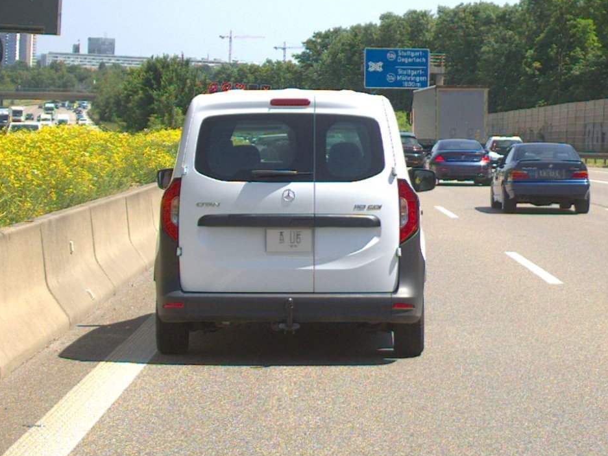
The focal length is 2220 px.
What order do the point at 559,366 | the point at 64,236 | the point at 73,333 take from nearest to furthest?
the point at 559,366 < the point at 73,333 < the point at 64,236

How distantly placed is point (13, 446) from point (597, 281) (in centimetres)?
1278

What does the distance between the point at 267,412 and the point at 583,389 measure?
2.13 meters

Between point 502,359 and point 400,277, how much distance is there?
128 centimetres

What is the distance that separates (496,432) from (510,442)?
0.45 metres

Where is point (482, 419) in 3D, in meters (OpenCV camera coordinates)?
(0.95, 1.01, 11.83)

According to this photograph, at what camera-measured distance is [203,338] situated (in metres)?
14.8

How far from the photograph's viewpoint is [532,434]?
37.0 ft

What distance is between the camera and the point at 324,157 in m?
13.9

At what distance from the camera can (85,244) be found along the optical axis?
18261mm

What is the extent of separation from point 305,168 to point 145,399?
2.18 meters

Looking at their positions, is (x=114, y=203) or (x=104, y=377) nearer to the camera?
(x=104, y=377)

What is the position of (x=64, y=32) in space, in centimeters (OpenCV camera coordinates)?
(-206, -168, 1920)

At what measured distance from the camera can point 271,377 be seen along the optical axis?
13.8m

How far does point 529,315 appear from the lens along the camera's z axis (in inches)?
732

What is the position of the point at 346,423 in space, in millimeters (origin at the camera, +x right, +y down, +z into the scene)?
(223, 1023, 11781)

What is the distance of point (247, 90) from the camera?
47.8ft

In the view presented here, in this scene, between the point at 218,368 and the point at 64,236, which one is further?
the point at 64,236

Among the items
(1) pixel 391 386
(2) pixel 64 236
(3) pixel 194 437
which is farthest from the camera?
(2) pixel 64 236

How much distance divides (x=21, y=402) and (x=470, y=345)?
4.42 metres

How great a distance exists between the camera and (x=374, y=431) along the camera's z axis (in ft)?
37.6

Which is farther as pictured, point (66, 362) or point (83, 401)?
point (66, 362)

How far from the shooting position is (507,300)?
20.1 meters
